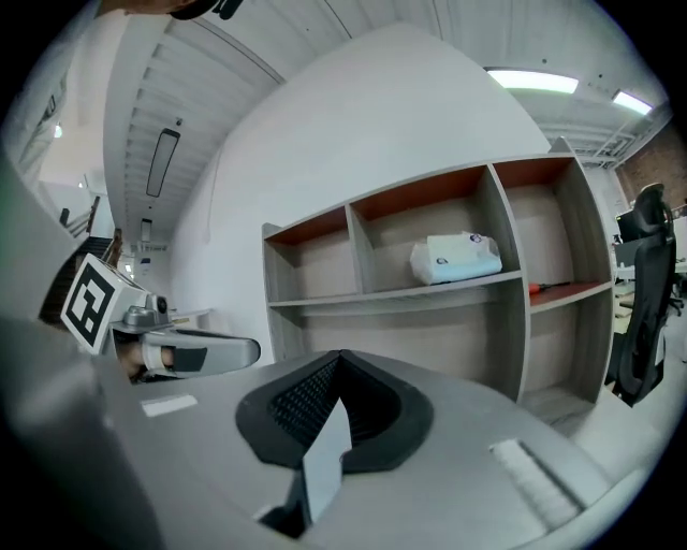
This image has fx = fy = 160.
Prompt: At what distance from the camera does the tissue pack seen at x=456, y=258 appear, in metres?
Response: Close to 0.251 metres.

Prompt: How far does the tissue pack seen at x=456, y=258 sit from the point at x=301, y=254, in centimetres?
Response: approx 48.4 centimetres

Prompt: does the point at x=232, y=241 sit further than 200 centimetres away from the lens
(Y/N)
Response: N

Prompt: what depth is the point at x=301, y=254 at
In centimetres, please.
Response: Estimated at 57.9 centimetres.

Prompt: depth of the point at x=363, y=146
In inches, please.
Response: Approximately 19.0 inches.

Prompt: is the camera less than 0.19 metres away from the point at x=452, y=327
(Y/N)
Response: N

